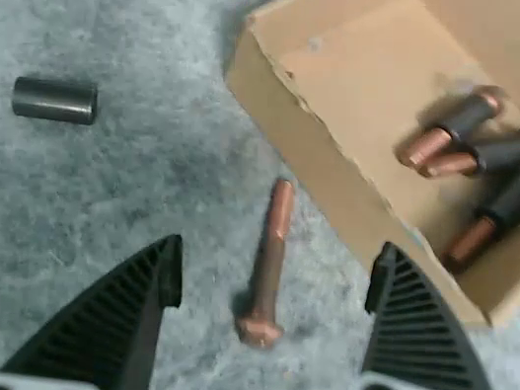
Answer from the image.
Not the length, the width: how wide is the sleeve near column 55, row 100 in cm?
Answer:
1.9 cm.
Compare the copper bolt near column 268, row 263 with the box near column 361, row 74: which one is closer to the camera?
1) the copper bolt
2) the box
Answer:
1
please estimate depth for the sleeve near column 55, row 100
1) 20.1 cm
2) 36.4 cm
Answer:
1
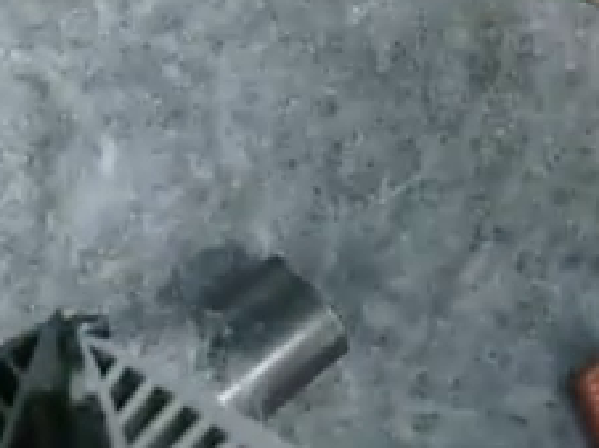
Not the length, the width: how wide is the loose sleeve near column 274, row 332 in cm?
Answer:
1.7 cm.
please estimate depth for the loose sleeve near column 274, row 332
1) 22.8 cm
2) 16.0 cm
Answer:
2
